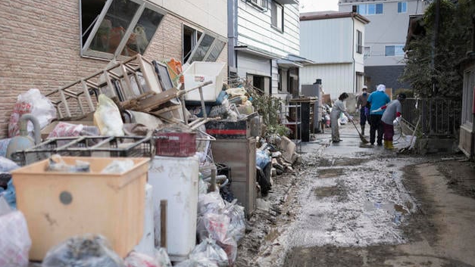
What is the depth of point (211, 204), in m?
5.686
